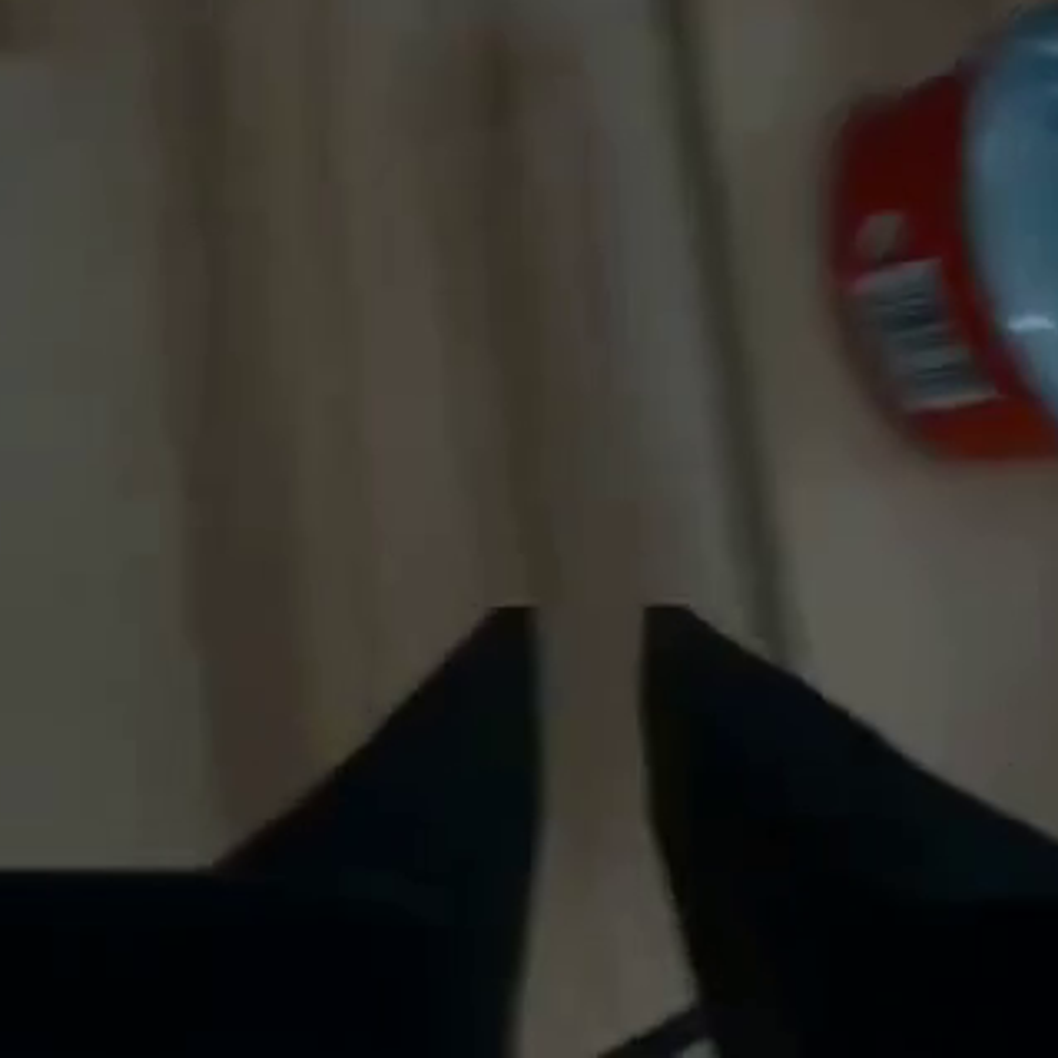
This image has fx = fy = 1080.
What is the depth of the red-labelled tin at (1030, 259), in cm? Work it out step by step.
Real span ≈ 7.7 cm
Edge pixels: (1011, 28), (1046, 451)
Apparent span = √((1046 − 1011)² + (451 − 28)²) = 424 px
Depth = focal length × real span ÷ apparent span = 1080 × 7.7 ÷ 424 = 19.6 cm
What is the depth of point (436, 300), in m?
0.330
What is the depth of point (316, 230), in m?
0.311
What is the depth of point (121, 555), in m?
0.275
